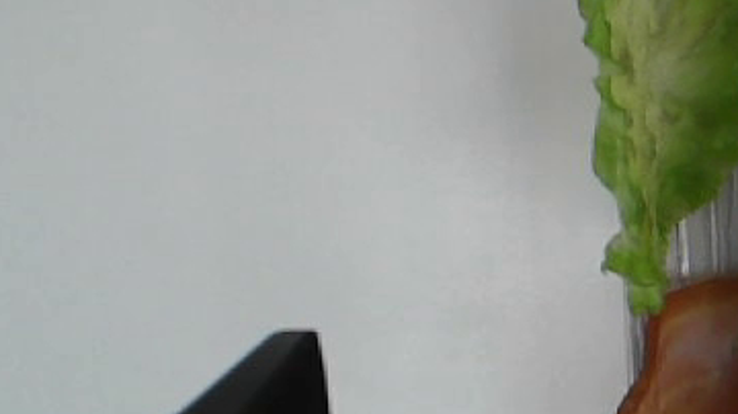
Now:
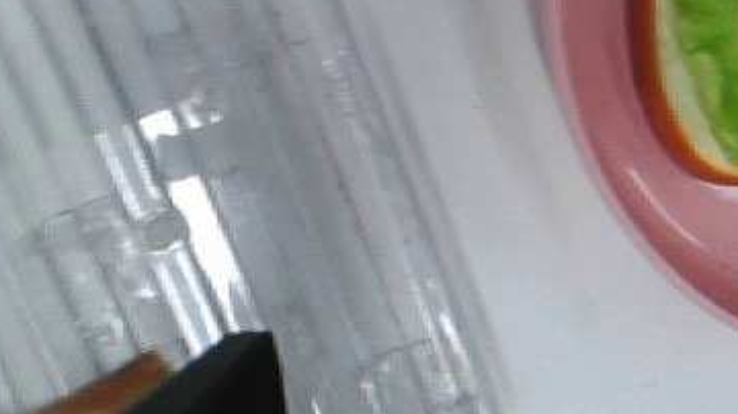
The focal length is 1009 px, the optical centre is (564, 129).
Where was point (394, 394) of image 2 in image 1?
out of view
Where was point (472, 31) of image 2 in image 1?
out of view
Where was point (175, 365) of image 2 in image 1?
out of view
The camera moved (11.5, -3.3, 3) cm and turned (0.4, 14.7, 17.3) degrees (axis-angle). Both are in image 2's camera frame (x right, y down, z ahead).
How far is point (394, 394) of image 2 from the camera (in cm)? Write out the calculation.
Same point in image 1: out of view, so can't triangulate
Estimated depth: about 29.6 cm
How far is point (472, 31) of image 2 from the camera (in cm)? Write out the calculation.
Same point in image 1: out of view, so can't triangulate
Estimated depth: about 29.2 cm
